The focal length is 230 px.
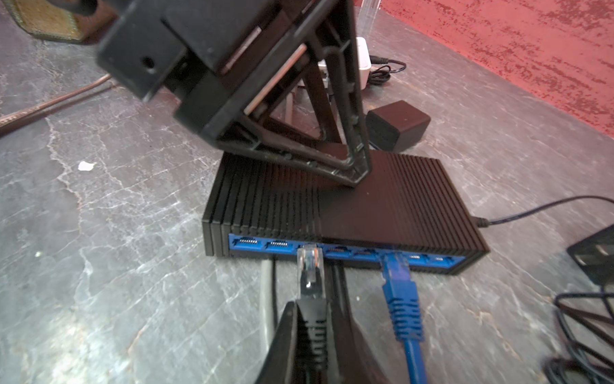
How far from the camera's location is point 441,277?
136 mm

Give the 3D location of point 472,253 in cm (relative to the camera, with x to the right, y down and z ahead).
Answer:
(8.3, 2.9, 11.7)

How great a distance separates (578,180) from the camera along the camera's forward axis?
23.5cm

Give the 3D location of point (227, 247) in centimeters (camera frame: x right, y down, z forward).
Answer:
(-3.8, 2.4, 11.0)

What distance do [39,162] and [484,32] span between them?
660 millimetres

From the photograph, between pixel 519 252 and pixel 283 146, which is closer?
pixel 283 146

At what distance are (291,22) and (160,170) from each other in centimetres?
12.2

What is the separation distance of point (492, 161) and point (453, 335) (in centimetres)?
18.3

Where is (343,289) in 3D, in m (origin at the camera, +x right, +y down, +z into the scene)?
(0.019, 0.047, 0.120)

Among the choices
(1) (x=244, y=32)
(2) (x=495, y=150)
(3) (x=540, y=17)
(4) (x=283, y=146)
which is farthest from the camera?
(3) (x=540, y=17)

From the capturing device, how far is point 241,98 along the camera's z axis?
0.073m

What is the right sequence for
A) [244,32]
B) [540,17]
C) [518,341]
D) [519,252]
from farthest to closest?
[540,17] → [519,252] → [518,341] → [244,32]

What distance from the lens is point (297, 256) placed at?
0.355 feet

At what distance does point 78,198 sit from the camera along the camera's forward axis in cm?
12.4

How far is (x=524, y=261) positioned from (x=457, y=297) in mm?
67

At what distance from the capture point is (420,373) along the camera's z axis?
0.295 feet

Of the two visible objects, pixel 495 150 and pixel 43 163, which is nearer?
pixel 43 163

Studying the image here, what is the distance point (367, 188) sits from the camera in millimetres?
127

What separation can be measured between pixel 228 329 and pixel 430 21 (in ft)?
2.250

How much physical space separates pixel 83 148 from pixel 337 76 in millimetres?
165

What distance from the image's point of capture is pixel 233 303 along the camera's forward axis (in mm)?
108

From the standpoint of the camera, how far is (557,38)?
1.195 ft

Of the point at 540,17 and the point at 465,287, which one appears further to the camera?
the point at 540,17
